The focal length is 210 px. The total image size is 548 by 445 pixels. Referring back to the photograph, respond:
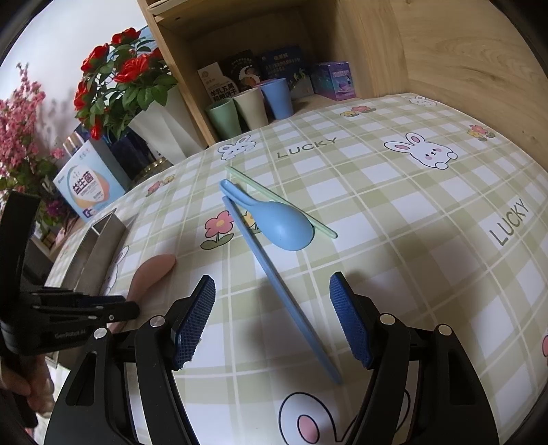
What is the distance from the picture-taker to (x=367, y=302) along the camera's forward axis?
83mm

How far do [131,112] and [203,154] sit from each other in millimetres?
205

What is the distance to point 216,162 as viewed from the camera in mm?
359

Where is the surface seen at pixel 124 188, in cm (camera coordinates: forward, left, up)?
(56.4, 47.5, 12.9)

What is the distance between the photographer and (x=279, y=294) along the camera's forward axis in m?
0.14

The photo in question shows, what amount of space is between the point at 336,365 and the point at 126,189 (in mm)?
724

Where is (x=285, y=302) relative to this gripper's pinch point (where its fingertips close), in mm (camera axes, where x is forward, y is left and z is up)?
(9, -9, -14)

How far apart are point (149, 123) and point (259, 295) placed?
1.486 feet

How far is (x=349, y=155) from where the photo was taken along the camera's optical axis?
24.1 cm

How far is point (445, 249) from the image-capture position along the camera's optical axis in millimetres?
117

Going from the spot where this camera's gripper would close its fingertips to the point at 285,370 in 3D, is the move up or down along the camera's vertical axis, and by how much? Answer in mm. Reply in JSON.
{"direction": "down", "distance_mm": 49}

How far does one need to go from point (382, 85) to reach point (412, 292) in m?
0.51

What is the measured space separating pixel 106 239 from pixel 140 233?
0.06m

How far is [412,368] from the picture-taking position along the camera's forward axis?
0.08 meters

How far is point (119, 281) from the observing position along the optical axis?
0.22 m

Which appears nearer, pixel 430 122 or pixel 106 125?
pixel 430 122

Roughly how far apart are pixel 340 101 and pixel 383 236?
49.8cm

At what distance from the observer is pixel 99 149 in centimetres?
46.4

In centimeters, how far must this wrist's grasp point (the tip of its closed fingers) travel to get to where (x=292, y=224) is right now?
5.7

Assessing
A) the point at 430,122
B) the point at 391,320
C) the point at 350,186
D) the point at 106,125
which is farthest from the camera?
the point at 106,125

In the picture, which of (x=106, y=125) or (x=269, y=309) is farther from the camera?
(x=106, y=125)

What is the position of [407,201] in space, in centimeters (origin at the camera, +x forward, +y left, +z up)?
(16.1, -12.4, 2.4)

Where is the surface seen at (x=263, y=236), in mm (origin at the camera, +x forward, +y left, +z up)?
(191, 6, -8)

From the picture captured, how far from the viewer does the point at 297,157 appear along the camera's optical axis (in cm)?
27.4

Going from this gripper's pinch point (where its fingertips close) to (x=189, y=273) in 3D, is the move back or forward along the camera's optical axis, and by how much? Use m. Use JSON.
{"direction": "forward", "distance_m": 0.060}

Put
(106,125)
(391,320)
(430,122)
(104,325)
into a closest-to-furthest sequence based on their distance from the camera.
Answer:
(391,320)
(104,325)
(430,122)
(106,125)

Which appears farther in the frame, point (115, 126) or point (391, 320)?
point (115, 126)
